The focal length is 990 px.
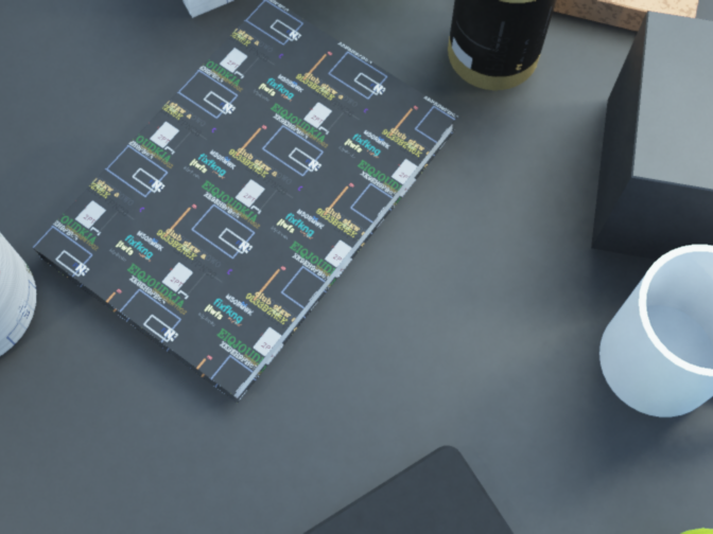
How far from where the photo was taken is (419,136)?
0.57 m

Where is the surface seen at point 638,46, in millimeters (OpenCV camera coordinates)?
(150, -118, 525)

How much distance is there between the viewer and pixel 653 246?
1.791ft

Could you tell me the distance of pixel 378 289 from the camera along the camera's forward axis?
21.86 inches

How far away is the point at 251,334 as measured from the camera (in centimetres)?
52.8

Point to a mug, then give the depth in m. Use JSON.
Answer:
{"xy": [701, 331], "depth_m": 0.541}

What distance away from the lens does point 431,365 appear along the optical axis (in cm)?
53.9

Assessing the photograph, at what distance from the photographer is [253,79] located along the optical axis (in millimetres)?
586

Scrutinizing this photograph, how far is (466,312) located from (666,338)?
11.1 cm

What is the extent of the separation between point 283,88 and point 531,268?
17.8 centimetres

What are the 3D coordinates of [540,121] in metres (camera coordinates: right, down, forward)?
(0.111, -0.088, 0.595)

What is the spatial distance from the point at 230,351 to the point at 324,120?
0.15 m

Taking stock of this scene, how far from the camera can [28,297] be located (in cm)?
53.5

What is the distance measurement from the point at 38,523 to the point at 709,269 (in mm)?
362

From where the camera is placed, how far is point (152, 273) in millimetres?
541

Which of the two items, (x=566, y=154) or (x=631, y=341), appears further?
(x=566, y=154)

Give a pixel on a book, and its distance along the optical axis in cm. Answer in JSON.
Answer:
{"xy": [247, 195], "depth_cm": 55.8}
